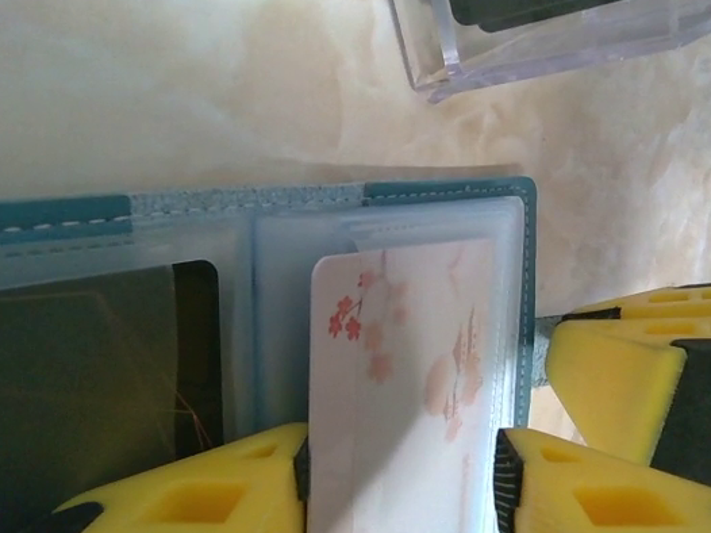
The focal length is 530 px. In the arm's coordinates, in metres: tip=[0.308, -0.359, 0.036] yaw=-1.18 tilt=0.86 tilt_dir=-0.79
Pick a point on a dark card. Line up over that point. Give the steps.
Dark card: at (89, 375)
Going straight down, the gripper lands at: (378, 436)
Offset right in the image ≈ -0.043 m
Offset up in the image ≈ 0.021 m
Image right, in the arm's axes = (cos(yaw), sin(yaw)) = (cos(-1.18), sin(-1.18)) = (0.381, -0.925)
Image up, in the arm's axes = (-sin(yaw), cos(yaw)) = (0.925, 0.381)
Move = offset right * image right + offset up * image up = -0.043 * (0.381, -0.925) + 0.021 * (0.925, 0.381) = (0.003, 0.048) m
Goal = tip + move = (0.308, -0.359) + (0.003, 0.048) = (0.311, -0.311) m
Distance to move = sqrt(0.003^2 + 0.048^2) = 0.048 m
Lined up to begin with (within 0.02 m)? 0.048 >= 0.02, so no
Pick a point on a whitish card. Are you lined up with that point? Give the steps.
Whitish card: at (400, 375)
Going straight down, the gripper lands at: (378, 436)
Offset right in the image ≈ 0.007 m
Offset up in the image ≈ 0.010 m
Image right, in the arm's axes = (cos(yaw), sin(yaw)) = (cos(-1.18), sin(-1.18)) = (0.381, -0.925)
Image up, in the arm's axes = (-sin(yaw), cos(yaw)) = (0.925, 0.381)
Move = offset right * image right + offset up * image up = 0.007 * (0.381, -0.925) + 0.010 * (0.925, 0.381) = (0.012, -0.003) m
Goal = tip + move = (0.308, -0.359) + (0.012, -0.003) = (0.320, -0.362) m
Distance to move = sqrt(0.012^2 + (-0.003)^2) = 0.012 m
Lined up (within 0.02 m)? 0.012 < 0.02, so yes
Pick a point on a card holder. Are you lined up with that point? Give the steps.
Card holder: at (448, 186)
Going straight down, the gripper lands at: (378, 436)
Offset right in the image ≈ 0.033 m
Offset up in the image ≈ 0.045 m
Image right, in the arm's axes = (cos(yaw), sin(yaw)) = (cos(-1.18), sin(-1.18)) = (0.381, -0.925)
Image up, in the arm's axes = (-sin(yaw), cos(yaw)) = (0.925, 0.381)
Move = offset right * image right + offset up * image up = 0.033 * (0.381, -0.925) + 0.045 * (0.925, 0.381) = (0.054, -0.013) m
Goal = tip + move = (0.308, -0.359) + (0.054, -0.013) = (0.362, -0.372) m
Distance to move = sqrt(0.054^2 + (-0.013)^2) = 0.056 m
Lined up (within 0.02 m)? 0.056 >= 0.02, so no
